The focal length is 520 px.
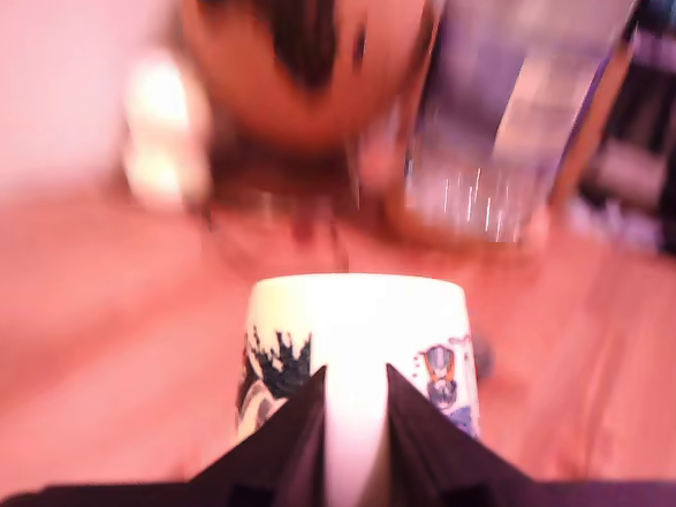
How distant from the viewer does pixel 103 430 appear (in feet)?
0.909

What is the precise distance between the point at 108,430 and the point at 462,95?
364 mm

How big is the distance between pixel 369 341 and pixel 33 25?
0.439 meters

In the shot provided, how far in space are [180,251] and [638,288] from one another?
0.442 metres

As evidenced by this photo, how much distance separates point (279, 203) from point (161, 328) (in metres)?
0.207

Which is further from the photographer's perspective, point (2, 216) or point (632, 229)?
point (632, 229)

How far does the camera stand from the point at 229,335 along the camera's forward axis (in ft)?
1.162

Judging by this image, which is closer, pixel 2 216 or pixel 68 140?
pixel 2 216

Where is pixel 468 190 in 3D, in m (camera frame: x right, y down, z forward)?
(0.122, -0.059, 0.490)

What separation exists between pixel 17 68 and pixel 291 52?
222 millimetres

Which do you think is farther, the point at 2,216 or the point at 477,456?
the point at 2,216

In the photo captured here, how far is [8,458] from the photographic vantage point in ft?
0.837

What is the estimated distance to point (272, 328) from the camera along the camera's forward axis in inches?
5.70

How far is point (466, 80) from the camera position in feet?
1.441

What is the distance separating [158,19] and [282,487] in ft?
1.747

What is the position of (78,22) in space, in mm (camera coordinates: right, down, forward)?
(-220, -196, 454)

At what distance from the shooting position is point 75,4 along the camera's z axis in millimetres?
445

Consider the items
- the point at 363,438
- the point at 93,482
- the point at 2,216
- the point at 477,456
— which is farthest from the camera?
the point at 2,216

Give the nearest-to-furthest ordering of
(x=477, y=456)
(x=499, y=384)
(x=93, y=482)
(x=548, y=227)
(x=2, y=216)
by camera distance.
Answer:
(x=477, y=456), (x=93, y=482), (x=499, y=384), (x=2, y=216), (x=548, y=227)

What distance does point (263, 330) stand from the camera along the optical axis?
0.148 metres

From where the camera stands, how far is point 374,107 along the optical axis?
48.8 cm

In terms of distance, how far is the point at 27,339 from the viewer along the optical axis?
1.043ft

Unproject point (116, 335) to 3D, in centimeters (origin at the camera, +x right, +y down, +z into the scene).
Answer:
(-14.1, 5.3, 33.5)
